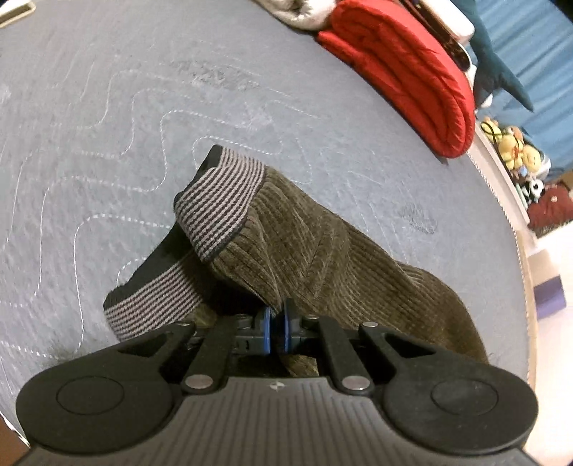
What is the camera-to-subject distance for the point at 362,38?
1.919ft

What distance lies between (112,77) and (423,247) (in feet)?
1.835

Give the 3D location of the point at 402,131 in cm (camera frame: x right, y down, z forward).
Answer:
(33.5, -29.4, 63.4)

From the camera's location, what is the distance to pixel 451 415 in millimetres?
40

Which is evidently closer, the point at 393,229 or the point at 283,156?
the point at 283,156

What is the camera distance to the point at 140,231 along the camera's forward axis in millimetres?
198

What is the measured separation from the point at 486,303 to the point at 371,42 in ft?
2.601

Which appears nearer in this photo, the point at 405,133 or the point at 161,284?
the point at 161,284

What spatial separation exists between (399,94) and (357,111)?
10.38 inches

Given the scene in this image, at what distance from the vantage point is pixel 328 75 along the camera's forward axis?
0.550 m

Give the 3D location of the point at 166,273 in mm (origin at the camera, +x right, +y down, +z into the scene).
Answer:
(-75, 23, 159)

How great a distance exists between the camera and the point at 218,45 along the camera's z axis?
1.241 ft

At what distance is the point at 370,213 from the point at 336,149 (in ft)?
0.387

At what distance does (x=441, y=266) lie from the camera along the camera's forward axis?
450mm

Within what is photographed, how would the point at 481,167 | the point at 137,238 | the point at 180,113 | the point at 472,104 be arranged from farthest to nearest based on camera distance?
the point at 481,167, the point at 472,104, the point at 180,113, the point at 137,238

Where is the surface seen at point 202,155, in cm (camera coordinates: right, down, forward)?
(-8.3, -8.7, 26.3)

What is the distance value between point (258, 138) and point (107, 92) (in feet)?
0.671

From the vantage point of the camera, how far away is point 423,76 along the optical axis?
1.828 ft

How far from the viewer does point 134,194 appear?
0.207 m

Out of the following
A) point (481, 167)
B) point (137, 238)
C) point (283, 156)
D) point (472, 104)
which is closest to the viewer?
point (137, 238)

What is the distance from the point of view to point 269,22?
557 mm

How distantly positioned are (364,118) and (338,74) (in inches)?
6.92

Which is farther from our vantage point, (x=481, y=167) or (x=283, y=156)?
(x=481, y=167)
